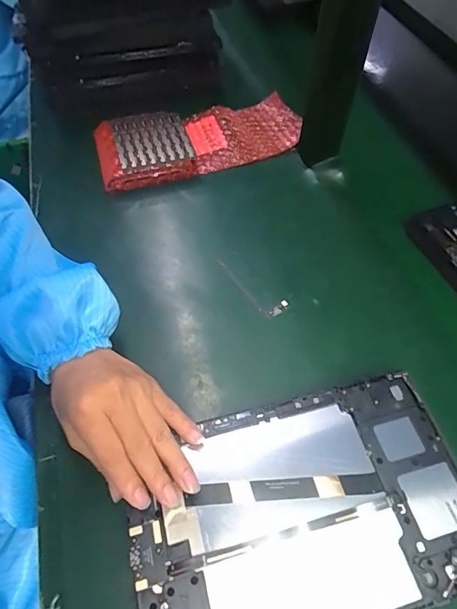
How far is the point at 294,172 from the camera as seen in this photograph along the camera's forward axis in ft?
1.637

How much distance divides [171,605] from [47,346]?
20.1 cm

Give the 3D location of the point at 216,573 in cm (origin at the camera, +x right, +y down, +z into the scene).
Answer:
(-0.8, 17.5, 25.5)

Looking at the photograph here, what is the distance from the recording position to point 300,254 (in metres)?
0.429

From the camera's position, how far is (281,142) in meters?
0.526

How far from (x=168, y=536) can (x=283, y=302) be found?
22.6cm

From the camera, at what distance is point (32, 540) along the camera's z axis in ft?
1.231

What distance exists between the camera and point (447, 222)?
43.2 cm

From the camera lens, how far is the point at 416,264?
421 millimetres

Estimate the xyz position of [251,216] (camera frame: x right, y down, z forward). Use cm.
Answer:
(2.7, -10.4, 46.2)

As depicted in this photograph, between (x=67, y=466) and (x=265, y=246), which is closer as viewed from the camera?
(x=67, y=466)

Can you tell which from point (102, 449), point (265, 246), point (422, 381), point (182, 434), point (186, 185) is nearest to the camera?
point (102, 449)

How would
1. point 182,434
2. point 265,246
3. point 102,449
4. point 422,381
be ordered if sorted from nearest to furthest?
1. point 102,449
2. point 182,434
3. point 422,381
4. point 265,246

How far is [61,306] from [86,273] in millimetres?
34

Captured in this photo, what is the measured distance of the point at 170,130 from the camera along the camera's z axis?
1.696 feet

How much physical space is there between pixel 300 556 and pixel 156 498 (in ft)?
0.343

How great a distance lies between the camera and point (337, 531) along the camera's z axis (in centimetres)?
26.7

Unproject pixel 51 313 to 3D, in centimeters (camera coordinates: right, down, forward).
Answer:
(-14.0, 0.7, 31.1)

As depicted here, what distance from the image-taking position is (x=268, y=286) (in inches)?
15.84

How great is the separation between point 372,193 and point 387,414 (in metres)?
0.279

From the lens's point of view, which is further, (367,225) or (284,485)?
(367,225)
